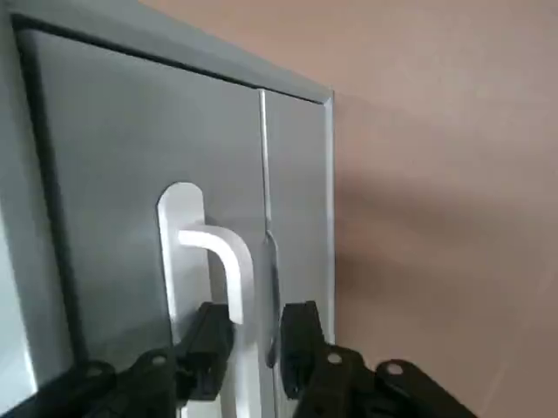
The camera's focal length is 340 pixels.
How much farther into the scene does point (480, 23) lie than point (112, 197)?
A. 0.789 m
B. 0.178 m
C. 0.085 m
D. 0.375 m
B.
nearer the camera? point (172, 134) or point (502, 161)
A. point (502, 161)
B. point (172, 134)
B.
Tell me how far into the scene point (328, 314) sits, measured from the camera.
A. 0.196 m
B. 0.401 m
B.
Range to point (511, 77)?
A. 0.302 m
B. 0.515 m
A.
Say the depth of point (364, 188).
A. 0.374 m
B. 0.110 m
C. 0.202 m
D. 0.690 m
A.
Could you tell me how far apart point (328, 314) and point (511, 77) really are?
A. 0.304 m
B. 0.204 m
A.
